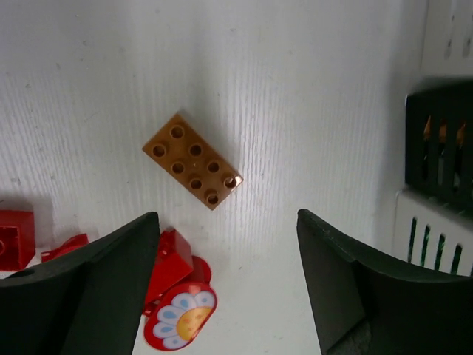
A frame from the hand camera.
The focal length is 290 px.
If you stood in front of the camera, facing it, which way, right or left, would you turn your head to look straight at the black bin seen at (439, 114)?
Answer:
left
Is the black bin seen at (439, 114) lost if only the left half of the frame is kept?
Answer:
yes
